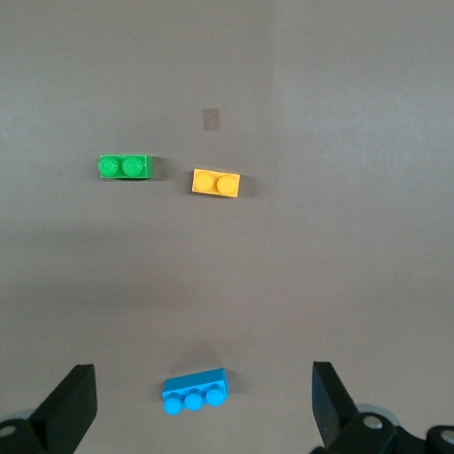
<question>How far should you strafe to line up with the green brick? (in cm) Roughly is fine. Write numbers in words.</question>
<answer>fourteen centimetres to the left</answer>
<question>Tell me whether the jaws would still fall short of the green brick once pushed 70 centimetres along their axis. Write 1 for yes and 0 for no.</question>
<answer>0</answer>
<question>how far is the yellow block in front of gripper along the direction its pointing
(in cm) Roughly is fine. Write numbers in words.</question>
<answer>thirty-three centimetres</answer>
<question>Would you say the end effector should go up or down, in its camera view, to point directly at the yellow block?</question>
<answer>up</answer>
